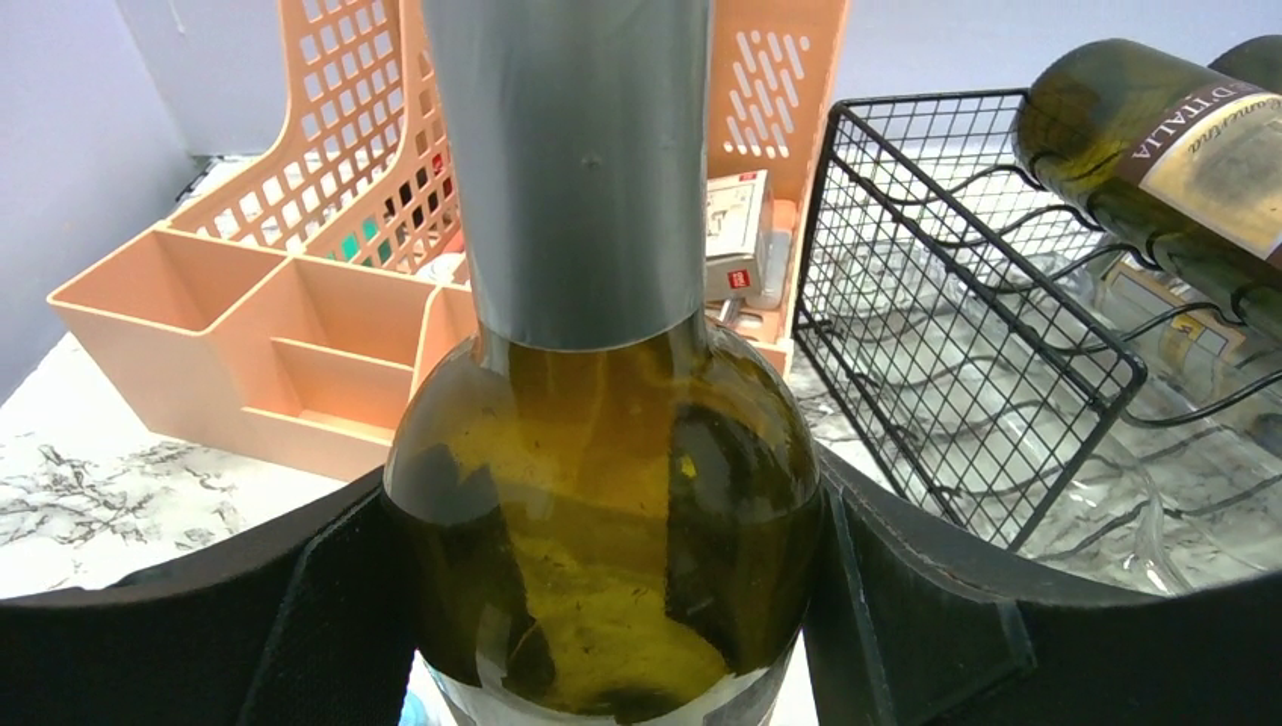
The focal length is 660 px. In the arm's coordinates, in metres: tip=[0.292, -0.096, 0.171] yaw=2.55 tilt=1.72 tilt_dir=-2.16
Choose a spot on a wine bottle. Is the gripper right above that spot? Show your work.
Wine bottle: at (1146, 135)
Spot straight below the gripper: (609, 722)
Error right in the picture ~ 0.223 m
Error up in the picture ~ 0.175 m
Picture right, in the arm's axes = (cos(yaw), sin(yaw)) = (cos(2.55), sin(2.55)) = (-0.830, 0.558)
Picture up, in the arm's axes = (-sin(yaw), cos(yaw)) = (-0.558, -0.830)
Move = error right * picture right + error up * picture up = 0.223 * (-0.830, 0.558) + 0.175 * (-0.558, -0.830) = (-0.283, -0.021) m
Target = tip + move = (0.292, -0.096) + (-0.283, -0.021) = (0.009, -0.117) m
Length of the move = sqrt((-0.283)**2 + (-0.021)**2) = 0.284 m
Lined up (within 0.02 m)? 0.284 >= 0.02, so no
